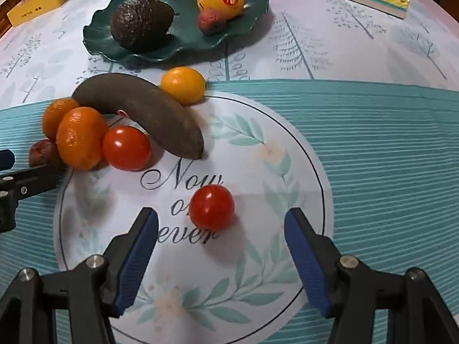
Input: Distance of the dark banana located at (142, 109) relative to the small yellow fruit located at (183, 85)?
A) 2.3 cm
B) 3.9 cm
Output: B
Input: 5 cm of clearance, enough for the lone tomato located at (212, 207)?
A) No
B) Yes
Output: B
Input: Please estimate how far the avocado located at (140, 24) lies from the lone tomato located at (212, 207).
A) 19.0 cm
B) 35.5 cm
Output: A
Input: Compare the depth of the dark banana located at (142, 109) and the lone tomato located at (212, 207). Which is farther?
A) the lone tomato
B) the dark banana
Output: B
